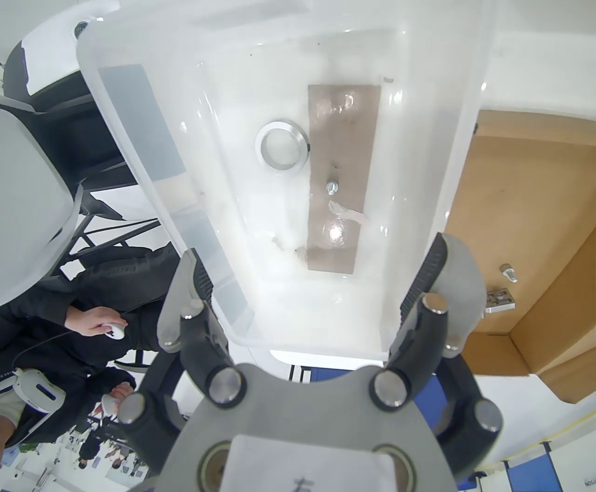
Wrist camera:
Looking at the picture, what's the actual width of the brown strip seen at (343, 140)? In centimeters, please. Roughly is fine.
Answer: 6 centimeters
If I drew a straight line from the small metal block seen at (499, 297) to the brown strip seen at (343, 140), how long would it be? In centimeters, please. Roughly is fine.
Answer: 28 centimeters
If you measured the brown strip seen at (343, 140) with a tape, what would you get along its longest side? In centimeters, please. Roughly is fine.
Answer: 21 centimeters
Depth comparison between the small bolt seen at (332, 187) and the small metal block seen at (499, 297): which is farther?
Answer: the small metal block
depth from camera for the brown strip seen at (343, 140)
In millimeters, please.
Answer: 207 millimeters
